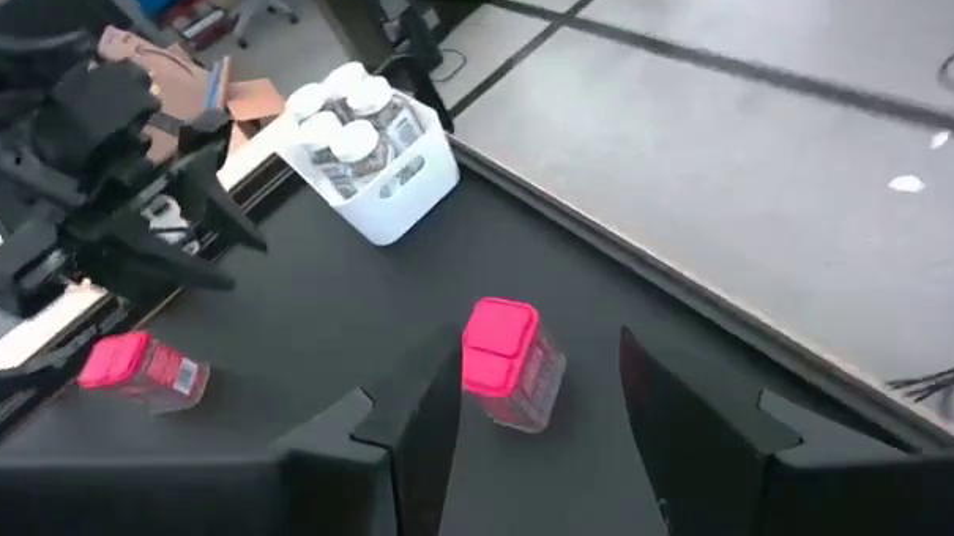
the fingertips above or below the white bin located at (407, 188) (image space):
below
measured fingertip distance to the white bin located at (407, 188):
0.42m
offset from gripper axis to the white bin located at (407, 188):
left by 0.10m and down by 0.06m
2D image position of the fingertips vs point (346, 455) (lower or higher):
higher
